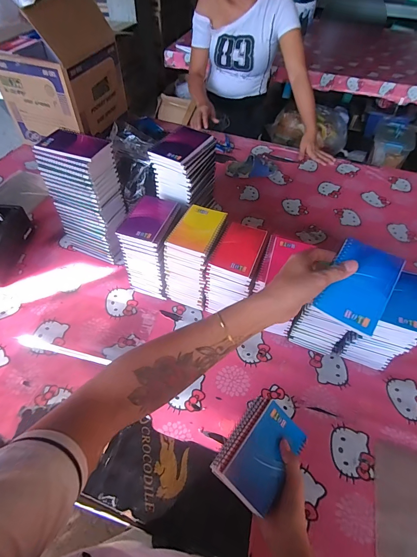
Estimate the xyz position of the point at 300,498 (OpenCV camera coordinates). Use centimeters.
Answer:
(12.7, 30.2, 42.4)

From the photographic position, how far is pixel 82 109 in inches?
40.73

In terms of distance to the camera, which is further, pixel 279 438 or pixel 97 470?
pixel 97 470

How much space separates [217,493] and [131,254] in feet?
1.561

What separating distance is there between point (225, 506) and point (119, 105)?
132.1 cm

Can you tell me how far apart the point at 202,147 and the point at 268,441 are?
56.5 cm

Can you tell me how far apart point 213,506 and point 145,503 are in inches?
4.43

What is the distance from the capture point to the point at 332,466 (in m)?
0.539

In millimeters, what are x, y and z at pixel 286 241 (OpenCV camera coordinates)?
(156, -74, 621)

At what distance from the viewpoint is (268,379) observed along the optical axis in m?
0.630

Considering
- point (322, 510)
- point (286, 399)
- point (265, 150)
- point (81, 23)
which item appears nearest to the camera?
point (322, 510)

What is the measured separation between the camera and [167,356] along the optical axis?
0.351 m

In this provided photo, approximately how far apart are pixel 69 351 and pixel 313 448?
20.23 inches

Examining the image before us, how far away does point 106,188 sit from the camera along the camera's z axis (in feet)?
2.228

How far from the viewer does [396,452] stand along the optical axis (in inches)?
22.00

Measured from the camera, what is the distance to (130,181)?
2.384 ft

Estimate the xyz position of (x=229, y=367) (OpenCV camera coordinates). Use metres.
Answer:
(0.044, 0.185, 0.644)

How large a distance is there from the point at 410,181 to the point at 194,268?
944 mm

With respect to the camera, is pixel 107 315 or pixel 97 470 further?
pixel 107 315

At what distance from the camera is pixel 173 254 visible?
2.053 feet

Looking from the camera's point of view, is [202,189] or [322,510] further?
[202,189]

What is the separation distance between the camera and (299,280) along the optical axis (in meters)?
0.374

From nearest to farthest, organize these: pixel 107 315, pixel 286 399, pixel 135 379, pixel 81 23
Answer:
1. pixel 135 379
2. pixel 286 399
3. pixel 107 315
4. pixel 81 23
